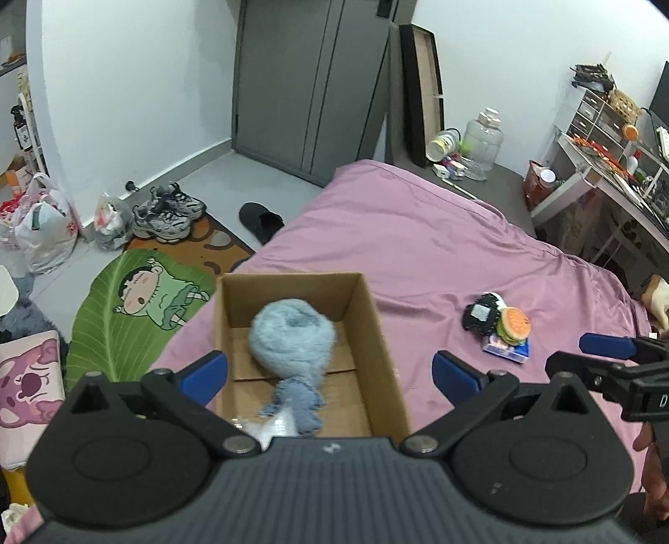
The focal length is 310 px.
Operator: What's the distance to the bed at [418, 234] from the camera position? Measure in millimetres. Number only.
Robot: 530
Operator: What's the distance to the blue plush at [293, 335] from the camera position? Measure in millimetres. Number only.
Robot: 298
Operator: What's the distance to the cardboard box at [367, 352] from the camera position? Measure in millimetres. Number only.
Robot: 321
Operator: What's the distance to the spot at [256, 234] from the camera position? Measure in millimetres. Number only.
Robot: 1121
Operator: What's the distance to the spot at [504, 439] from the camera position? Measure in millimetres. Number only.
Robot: 56
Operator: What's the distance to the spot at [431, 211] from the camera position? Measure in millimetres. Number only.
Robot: 581
